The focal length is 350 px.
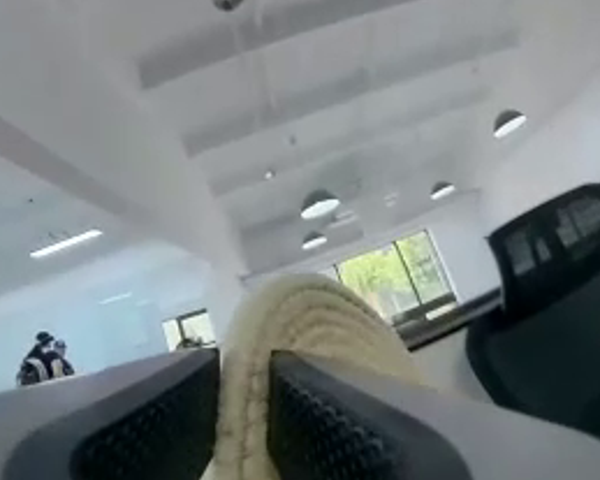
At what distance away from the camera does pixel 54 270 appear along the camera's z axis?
5.34m

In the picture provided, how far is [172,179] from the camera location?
379.8 centimetres

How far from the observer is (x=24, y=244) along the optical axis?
511.3cm

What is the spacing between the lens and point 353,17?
3.36 m

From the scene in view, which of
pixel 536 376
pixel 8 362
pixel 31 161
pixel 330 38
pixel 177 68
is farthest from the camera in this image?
pixel 8 362

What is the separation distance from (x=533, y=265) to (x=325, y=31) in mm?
3838

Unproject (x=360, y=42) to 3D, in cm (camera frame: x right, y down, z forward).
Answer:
(82.9, -248.2, 404.0)

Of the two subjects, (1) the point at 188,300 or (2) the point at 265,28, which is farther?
(1) the point at 188,300

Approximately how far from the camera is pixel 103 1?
7.134 ft

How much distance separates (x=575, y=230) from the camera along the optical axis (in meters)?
0.62

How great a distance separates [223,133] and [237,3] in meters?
2.97

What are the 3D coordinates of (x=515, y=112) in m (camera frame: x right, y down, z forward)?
(3.149, -1.722, 4.506)

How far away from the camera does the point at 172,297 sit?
5.67 m

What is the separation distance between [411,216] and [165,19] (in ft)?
20.24

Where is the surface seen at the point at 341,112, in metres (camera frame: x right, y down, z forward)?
(0.672, -1.936, 5.143)

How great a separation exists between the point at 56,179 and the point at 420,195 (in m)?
6.84

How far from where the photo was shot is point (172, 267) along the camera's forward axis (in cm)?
569.3

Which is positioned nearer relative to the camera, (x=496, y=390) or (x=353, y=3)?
(x=496, y=390)

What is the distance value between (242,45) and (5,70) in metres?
2.57

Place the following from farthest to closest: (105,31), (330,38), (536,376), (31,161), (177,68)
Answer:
1. (330,38)
2. (177,68)
3. (105,31)
4. (31,161)
5. (536,376)

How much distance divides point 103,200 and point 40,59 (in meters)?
1.02

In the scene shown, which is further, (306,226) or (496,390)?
(306,226)

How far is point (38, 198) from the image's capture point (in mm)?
4484
